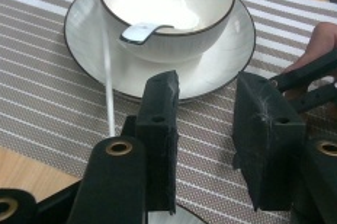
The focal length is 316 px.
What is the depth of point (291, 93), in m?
0.23
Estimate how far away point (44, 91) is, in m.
0.28
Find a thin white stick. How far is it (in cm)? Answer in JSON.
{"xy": [106, 60], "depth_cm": 25.6}
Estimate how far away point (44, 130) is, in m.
0.26
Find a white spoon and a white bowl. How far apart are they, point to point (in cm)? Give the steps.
White spoon: at (141, 31), depth ≈ 21.0 cm
White bowl: at (167, 2), depth ≈ 30.5 cm
Difference in the image plane ≈ 4.8 cm
Depth difference = 30.5 - 21.0 = 9.5 cm
Distance = sqrt(difference in the image plane^2 + depth difference^2) = sqrt(4.8^2 + 9.5^2) = 10.6 cm
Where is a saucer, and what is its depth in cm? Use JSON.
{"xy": [87, 51], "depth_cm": 28.6}
